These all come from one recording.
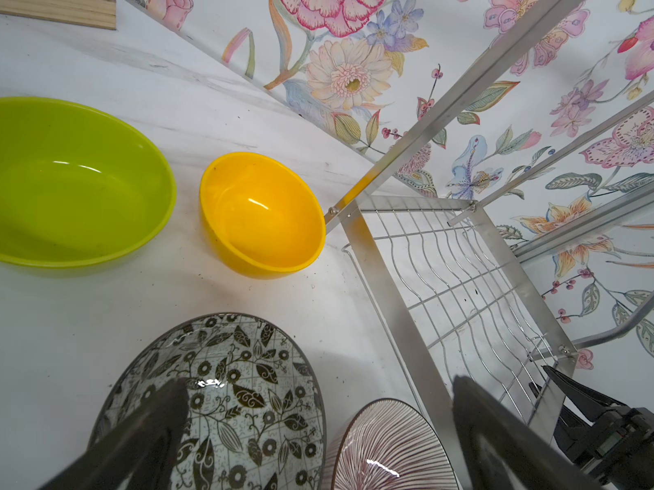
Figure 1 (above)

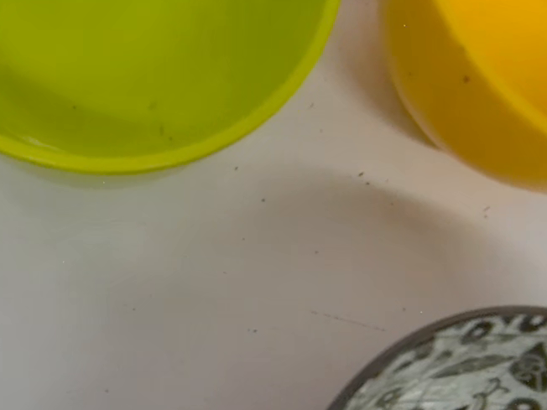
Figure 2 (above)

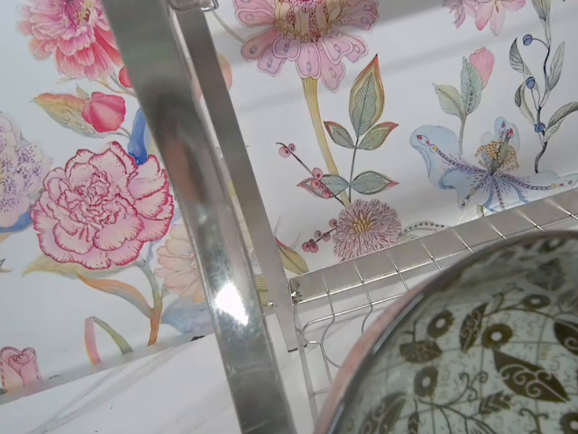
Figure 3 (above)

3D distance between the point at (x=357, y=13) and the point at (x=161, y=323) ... 41.3 centimeters.
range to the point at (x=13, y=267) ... 53.0 centimeters.
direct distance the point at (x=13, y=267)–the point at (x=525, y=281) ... 55.8 centimeters.
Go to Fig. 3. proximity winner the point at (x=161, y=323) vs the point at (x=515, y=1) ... The point at (x=515, y=1).
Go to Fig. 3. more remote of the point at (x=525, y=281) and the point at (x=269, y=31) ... The point at (x=269, y=31).
